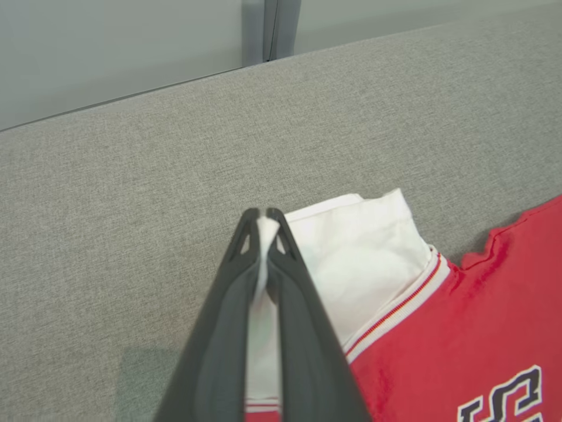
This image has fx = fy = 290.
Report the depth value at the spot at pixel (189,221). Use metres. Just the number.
0.192
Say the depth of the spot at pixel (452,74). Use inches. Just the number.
10.9
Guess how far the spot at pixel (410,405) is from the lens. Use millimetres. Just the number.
177
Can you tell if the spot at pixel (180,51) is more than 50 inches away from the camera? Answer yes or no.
No
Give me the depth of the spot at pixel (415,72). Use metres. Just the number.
0.272
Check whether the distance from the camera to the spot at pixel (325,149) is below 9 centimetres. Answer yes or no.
No
